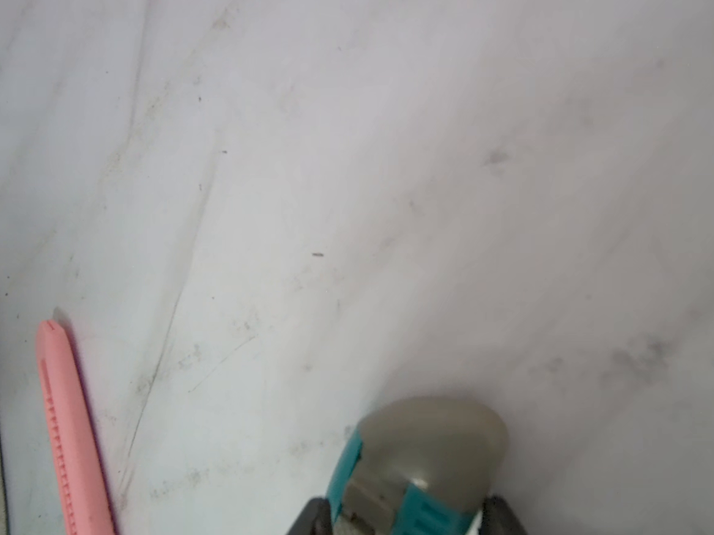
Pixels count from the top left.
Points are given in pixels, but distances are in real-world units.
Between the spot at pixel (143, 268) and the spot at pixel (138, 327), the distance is 2.3 centimetres.
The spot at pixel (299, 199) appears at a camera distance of 11.8 centimetres.
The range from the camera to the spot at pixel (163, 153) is 15.3 centimetres.
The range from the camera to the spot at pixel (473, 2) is 8.6 centimetres.
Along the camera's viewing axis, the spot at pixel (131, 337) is 17.8 centimetres out.
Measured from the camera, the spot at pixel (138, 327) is 17.3 centimetres away.
